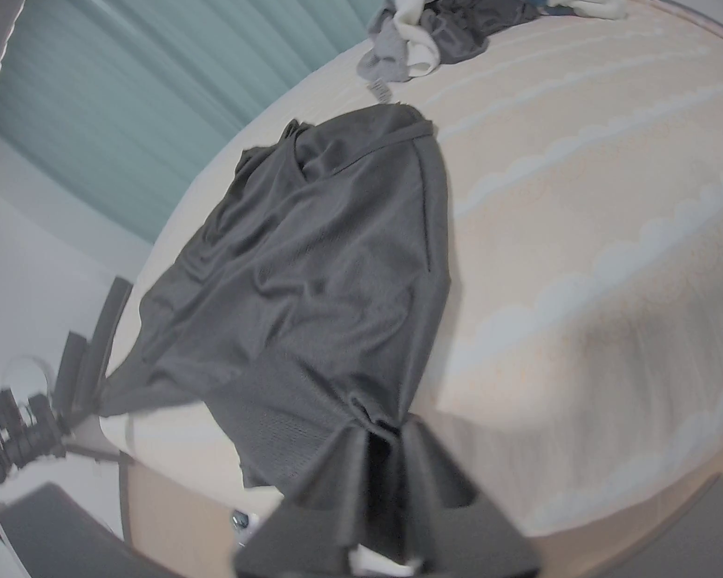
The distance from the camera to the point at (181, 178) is 1585 mm.
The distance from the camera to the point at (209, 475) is 153 mm.
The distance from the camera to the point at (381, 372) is 125 mm.
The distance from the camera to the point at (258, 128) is 709 mm.
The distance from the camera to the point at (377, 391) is 120 mm.
